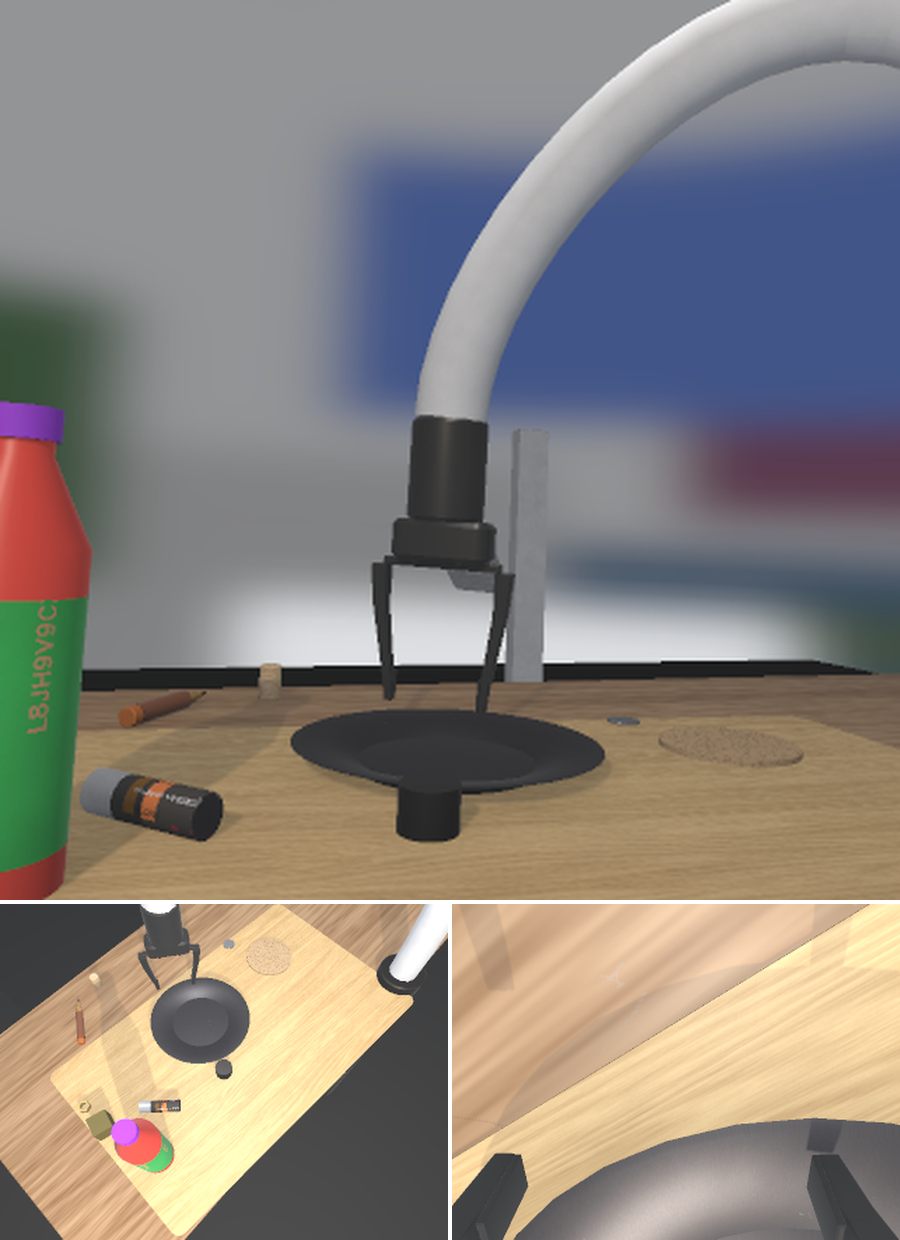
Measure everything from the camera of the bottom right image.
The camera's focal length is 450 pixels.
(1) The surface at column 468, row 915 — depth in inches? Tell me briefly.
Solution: Close to 4.0 in.
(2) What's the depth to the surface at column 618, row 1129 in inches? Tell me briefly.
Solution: Roughly 4.7 in.
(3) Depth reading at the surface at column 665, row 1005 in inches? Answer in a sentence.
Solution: That's 4.2 in.
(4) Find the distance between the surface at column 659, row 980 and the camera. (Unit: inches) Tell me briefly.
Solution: Maybe 4.1 in.
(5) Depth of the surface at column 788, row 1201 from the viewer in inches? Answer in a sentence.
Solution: I'd estimate 4.4 in.
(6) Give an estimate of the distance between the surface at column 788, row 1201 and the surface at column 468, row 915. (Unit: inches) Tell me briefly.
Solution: Roughly 3.9 in.
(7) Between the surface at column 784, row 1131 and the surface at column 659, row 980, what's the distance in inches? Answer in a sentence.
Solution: It's about 1.7 in.
